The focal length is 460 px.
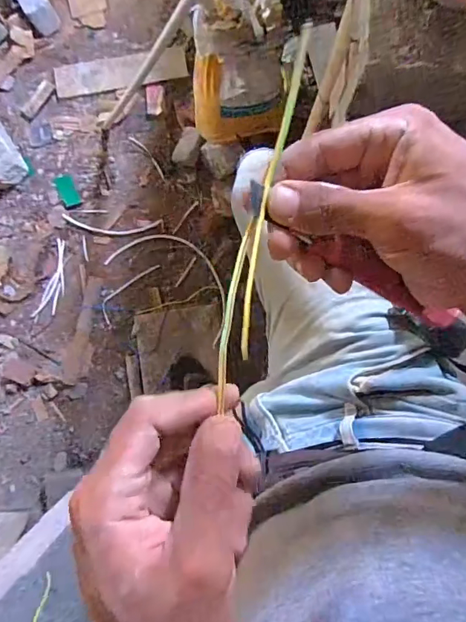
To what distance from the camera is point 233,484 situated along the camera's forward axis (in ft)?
0.729

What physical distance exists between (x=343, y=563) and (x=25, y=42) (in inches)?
62.67

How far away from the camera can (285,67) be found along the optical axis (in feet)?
4.599

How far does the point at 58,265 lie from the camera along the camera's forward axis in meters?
1.406

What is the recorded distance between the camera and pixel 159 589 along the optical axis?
196mm

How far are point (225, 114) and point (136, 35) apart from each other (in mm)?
484

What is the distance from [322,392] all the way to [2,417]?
4.193 ft

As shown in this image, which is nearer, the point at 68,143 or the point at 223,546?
the point at 223,546

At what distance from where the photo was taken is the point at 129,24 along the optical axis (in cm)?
138.3

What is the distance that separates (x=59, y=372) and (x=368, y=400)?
1.203 metres

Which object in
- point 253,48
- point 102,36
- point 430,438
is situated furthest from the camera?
point 102,36

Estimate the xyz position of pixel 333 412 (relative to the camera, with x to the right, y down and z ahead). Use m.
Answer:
(0.100, 0.101, 0.453)

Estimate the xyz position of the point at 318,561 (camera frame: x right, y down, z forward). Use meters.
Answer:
(0.057, 0.167, 0.303)

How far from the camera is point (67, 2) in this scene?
136.3 cm

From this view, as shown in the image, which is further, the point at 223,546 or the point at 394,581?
the point at 394,581

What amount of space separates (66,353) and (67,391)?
0.382 feet

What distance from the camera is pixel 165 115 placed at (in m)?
1.371

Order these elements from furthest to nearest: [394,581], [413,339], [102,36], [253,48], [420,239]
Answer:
[102,36] → [253,48] → [413,339] → [394,581] → [420,239]

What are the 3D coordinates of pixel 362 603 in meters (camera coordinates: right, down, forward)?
(0.073, 0.164, 0.255)

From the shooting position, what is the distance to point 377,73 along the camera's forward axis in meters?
0.476

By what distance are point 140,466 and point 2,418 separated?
1418 mm

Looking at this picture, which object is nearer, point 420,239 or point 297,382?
point 420,239

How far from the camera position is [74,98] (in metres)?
1.394
